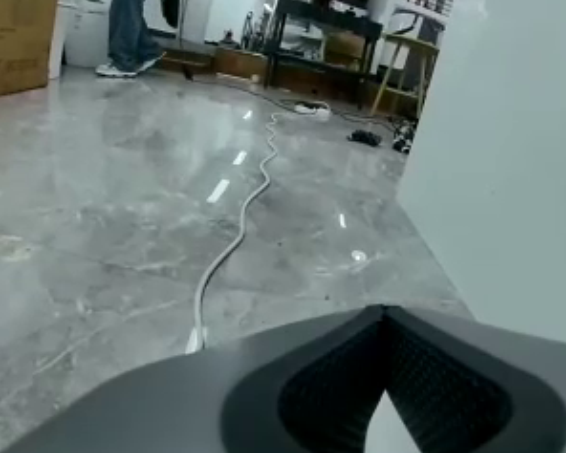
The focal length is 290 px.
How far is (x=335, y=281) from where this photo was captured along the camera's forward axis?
16.01 inches

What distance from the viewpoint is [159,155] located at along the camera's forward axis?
71.4 cm

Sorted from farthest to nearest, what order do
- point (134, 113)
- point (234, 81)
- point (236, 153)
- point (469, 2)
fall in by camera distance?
point (234, 81)
point (134, 113)
point (236, 153)
point (469, 2)

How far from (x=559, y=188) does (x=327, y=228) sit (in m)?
0.38

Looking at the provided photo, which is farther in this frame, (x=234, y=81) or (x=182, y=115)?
(x=234, y=81)

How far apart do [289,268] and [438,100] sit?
17.87 inches

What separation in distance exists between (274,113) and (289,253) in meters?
1.17

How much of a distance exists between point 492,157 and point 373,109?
92.62 inches

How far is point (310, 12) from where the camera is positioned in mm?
2101

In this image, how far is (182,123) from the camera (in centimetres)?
99.6

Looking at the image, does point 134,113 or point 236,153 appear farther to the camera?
point 134,113

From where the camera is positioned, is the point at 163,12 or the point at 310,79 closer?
the point at 163,12

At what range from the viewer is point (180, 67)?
8.332 feet

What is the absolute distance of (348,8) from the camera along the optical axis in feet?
10.11

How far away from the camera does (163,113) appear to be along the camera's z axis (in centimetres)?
108.2

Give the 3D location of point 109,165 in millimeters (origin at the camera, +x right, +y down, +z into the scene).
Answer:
(-383, -117, 621)

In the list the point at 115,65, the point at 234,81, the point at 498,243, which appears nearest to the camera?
the point at 498,243

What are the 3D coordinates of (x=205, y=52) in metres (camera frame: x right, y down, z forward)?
(-0.893, -1.727, 2.731)

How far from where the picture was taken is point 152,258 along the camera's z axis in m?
0.40

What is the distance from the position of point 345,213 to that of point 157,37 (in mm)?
3843

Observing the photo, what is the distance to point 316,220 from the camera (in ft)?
1.81

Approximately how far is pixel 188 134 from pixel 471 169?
0.81 m

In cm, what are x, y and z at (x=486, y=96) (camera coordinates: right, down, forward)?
(31.1, -20.0, 34.2)
